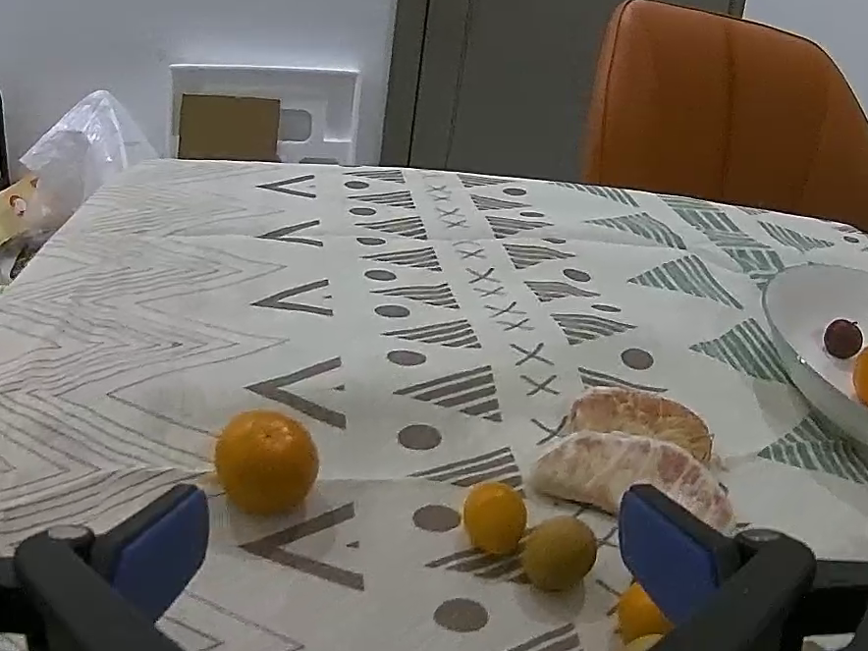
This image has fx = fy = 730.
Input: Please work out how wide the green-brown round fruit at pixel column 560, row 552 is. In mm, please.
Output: 29 mm
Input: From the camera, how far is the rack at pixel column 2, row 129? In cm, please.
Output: 163.5 cm
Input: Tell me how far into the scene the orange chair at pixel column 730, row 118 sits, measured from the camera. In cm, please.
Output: 88.1 cm
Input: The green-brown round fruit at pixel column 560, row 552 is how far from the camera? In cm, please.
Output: 24.7 cm
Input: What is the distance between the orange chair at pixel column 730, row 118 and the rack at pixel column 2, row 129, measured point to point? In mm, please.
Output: 1690 mm
